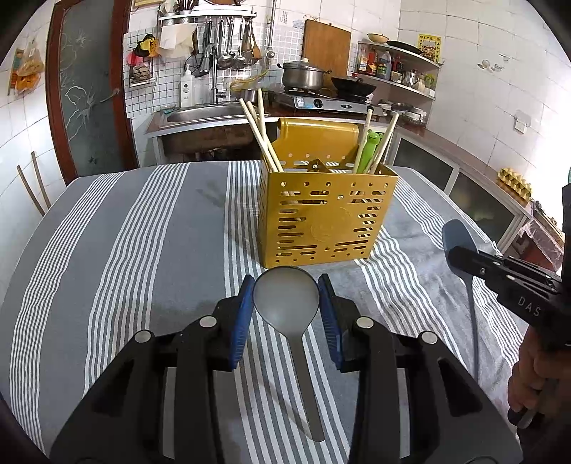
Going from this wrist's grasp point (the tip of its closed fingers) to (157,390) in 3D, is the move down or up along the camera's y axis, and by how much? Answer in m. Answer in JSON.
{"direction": "down", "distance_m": 0.017}

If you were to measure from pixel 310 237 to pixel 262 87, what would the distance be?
1.420 metres

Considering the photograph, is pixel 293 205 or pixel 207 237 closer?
pixel 293 205

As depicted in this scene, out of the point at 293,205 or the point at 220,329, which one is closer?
the point at 220,329

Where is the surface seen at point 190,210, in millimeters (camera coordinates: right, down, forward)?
(-155, -29, 338)

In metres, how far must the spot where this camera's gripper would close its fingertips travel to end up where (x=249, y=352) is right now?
0.109

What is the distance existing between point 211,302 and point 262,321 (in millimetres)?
60

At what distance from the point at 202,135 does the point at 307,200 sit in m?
0.876

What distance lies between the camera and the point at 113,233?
275mm

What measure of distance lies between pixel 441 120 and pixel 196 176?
6.538 ft

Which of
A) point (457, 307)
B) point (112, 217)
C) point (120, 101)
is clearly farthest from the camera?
point (120, 101)

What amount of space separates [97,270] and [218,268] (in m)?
0.183

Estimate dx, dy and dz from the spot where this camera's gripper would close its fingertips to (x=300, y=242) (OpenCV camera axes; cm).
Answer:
(1.8, -1.7, 12.6)

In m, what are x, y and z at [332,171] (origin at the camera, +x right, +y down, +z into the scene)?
(0.063, -0.076, 0.285)

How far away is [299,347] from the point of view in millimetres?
102

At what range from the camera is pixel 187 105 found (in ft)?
3.629

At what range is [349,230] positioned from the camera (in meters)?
0.261

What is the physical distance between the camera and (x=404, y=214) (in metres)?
0.395

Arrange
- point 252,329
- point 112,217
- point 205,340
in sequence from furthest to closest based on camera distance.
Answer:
point 112,217
point 252,329
point 205,340

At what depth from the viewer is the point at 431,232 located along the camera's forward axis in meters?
0.364

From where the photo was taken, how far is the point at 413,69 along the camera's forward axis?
1.299 meters

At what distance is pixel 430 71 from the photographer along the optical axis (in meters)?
1.223

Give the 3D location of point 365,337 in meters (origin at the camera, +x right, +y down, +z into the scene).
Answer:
(0.029, 0.039, 0.068)

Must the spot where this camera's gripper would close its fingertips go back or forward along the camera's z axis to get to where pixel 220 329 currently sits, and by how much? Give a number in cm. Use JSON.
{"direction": "back", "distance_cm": 5.6}

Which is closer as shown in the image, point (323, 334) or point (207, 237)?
point (323, 334)

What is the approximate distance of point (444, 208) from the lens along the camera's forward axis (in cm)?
42.8

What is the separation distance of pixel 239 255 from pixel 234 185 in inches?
6.80
